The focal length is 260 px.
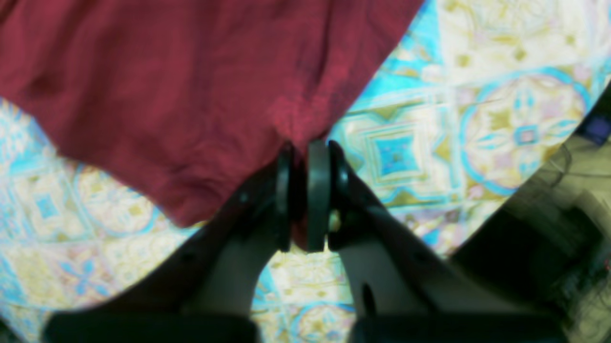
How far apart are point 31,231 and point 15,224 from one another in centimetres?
2.2

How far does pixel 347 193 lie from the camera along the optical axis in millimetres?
88

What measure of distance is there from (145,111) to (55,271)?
9.94 inches

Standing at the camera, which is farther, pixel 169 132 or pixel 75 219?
pixel 75 219

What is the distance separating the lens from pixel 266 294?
26.4 centimetres

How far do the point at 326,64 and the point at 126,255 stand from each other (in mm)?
283

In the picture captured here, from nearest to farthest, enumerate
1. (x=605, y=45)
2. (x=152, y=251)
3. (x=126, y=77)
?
1. (x=605, y=45)
2. (x=126, y=77)
3. (x=152, y=251)

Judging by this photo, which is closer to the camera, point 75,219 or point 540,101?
point 540,101

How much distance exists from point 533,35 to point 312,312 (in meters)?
0.28

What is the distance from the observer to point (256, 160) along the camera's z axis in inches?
8.00

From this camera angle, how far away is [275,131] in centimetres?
19.4

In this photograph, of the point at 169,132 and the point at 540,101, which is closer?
the point at 540,101

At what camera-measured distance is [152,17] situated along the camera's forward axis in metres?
0.19

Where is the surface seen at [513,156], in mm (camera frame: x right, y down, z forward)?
(150, -13, 189)

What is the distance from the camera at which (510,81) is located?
173 millimetres

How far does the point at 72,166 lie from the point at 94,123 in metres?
0.07

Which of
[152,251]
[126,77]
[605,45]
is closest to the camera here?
[605,45]

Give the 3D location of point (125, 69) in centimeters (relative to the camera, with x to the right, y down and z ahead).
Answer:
(-14.4, -8.2, 20.0)

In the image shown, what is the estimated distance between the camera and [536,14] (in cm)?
15.8

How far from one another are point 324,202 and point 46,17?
0.874 ft

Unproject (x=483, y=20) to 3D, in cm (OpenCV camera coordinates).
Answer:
(11.0, -9.8, 16.3)

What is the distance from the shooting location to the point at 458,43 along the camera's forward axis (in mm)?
170

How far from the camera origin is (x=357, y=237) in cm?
8.3
